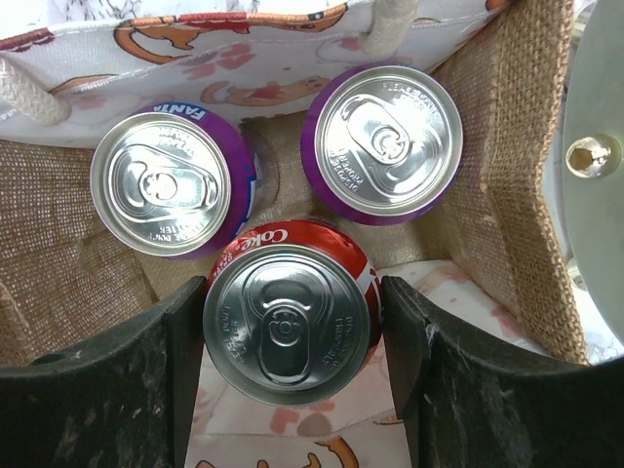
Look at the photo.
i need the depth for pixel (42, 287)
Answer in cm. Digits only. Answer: 16.7
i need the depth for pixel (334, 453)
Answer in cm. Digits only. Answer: 13.0
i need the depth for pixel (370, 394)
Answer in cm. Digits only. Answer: 14.8
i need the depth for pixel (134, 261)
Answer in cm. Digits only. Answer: 25.8
